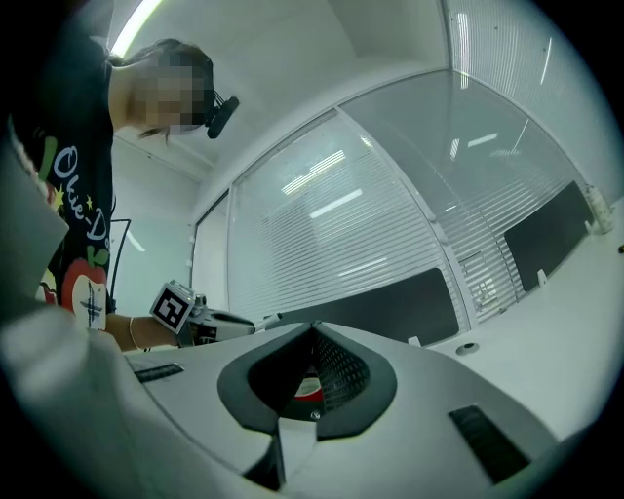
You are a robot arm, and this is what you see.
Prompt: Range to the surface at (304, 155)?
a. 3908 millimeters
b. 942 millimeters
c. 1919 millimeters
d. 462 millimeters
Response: b.

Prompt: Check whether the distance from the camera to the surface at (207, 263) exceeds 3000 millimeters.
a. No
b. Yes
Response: a.

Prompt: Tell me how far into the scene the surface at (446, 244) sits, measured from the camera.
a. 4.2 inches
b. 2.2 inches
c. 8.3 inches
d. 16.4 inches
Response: d.

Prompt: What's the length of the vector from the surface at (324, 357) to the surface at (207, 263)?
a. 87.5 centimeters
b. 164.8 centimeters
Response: b.

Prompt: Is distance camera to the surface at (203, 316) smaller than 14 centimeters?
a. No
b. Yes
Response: a.

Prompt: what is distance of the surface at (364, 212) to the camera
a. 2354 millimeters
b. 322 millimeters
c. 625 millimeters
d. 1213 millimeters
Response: c.

